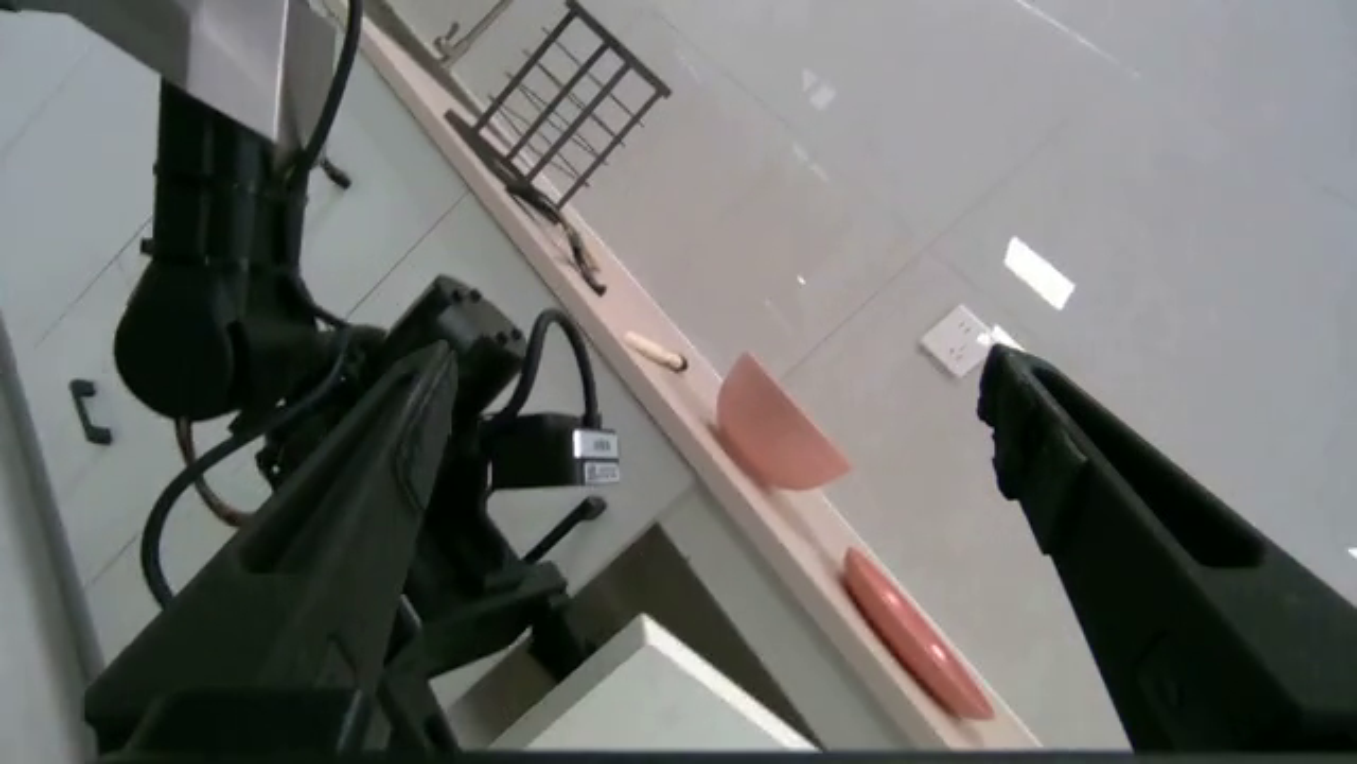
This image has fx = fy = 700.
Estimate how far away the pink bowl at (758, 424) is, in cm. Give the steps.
True size ≈ 12.2 cm
Edges: (721, 384), (816, 487)
Size in the image = √((816 - 721)² + (487 - 384)²) = 140 px
Distance = focal length · true size / size in the image = 700 · 12.2 / 140 = 61.0 cm
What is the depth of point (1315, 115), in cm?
94.1
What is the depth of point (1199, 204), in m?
0.975
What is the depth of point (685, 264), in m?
1.283
